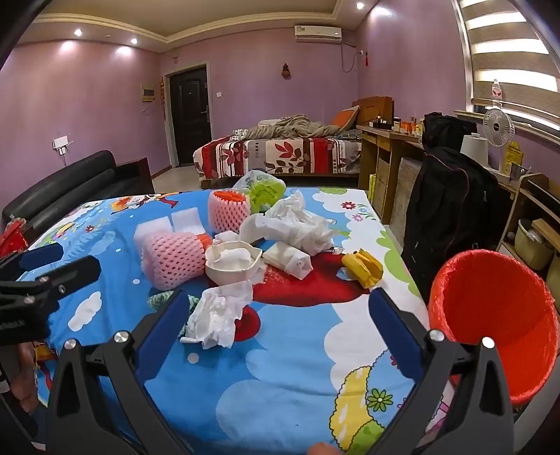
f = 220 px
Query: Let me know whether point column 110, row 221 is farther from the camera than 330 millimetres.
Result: Yes.
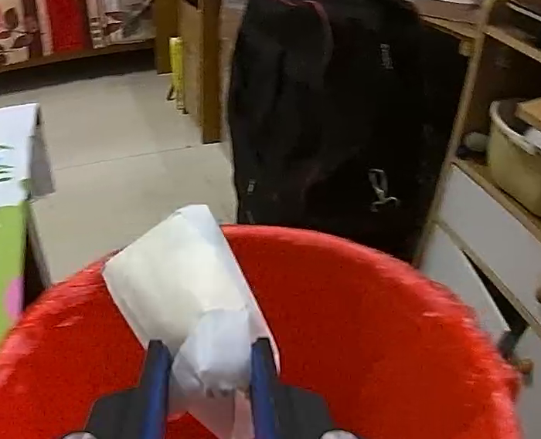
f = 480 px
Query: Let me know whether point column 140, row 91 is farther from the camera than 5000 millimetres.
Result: No.
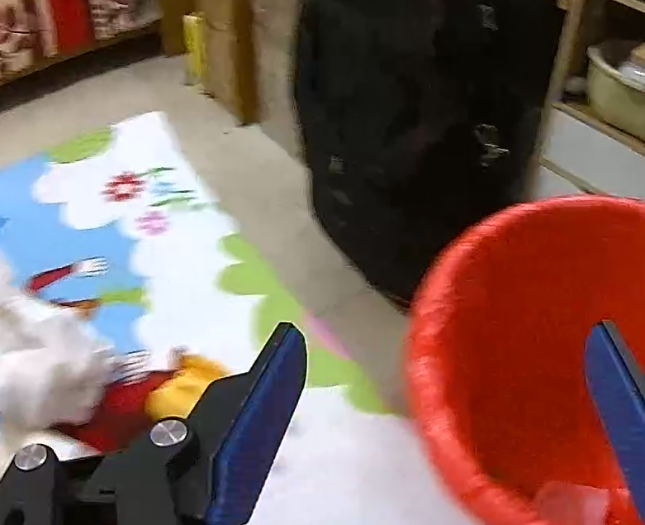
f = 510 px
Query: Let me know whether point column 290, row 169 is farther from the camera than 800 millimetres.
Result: Yes.
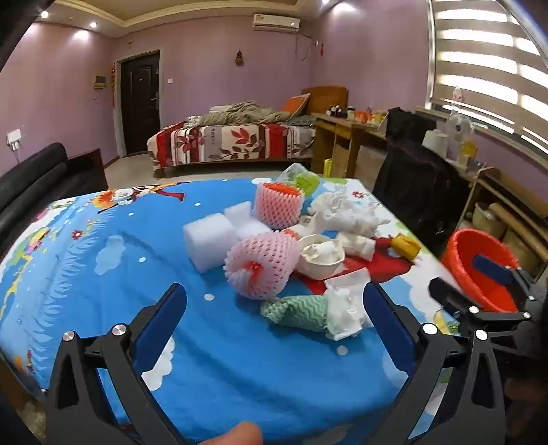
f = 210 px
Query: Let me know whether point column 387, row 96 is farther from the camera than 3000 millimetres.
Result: No.
